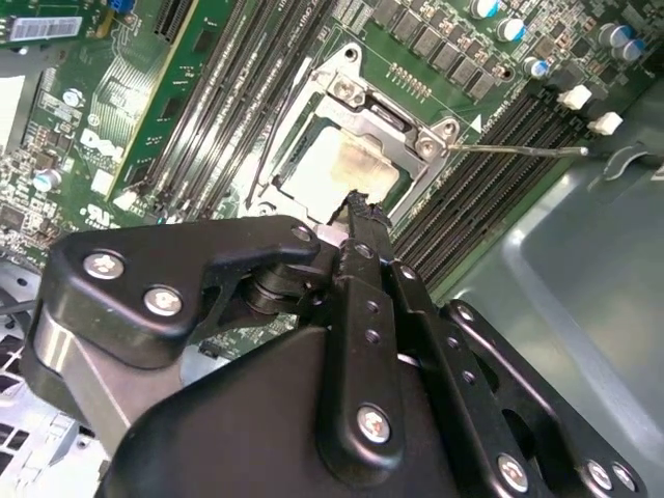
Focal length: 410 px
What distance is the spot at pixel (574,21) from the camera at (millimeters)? 168 mm
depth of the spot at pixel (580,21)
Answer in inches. 6.6 in
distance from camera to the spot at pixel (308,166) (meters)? 0.191 m
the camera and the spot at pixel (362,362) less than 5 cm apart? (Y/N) N
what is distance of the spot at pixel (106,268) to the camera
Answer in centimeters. 6.9 cm
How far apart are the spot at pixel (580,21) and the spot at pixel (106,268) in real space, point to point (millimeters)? 198 mm
